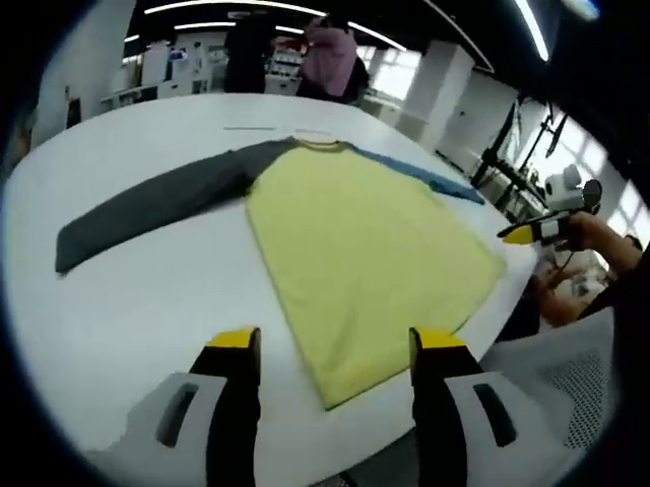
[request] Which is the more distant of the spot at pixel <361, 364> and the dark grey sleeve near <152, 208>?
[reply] the dark grey sleeve near <152, 208>
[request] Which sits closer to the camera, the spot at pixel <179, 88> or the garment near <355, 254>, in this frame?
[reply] the garment near <355, 254>
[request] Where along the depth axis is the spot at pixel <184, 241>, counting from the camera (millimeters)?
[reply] around 174 mm
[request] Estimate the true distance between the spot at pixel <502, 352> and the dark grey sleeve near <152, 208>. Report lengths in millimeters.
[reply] around 438 mm
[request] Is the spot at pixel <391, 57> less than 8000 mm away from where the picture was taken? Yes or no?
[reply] yes
